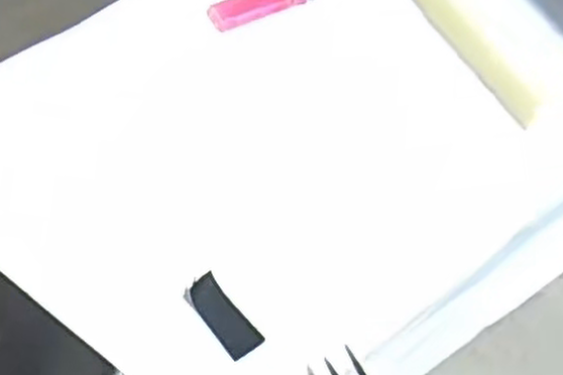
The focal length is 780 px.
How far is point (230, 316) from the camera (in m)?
0.40
